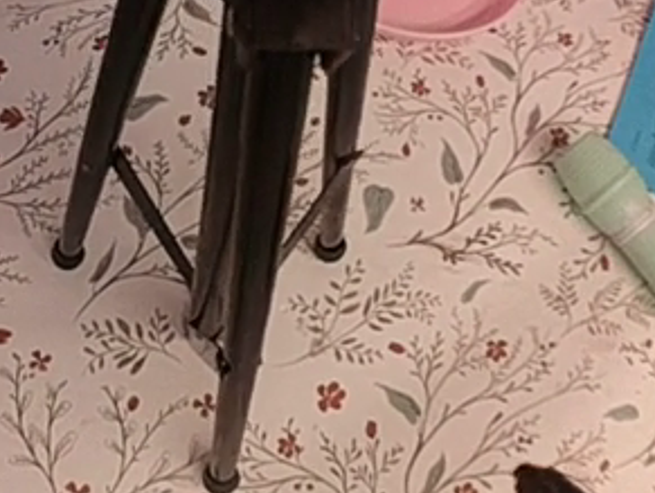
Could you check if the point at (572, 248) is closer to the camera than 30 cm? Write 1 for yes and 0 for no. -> 0
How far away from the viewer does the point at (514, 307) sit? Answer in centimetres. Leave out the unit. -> 46.4
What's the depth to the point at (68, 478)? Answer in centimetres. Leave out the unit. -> 37.5
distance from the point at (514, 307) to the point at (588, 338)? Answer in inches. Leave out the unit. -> 2.1
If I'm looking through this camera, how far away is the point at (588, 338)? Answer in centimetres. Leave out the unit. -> 46.7
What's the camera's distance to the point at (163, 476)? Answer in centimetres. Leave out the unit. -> 38.7
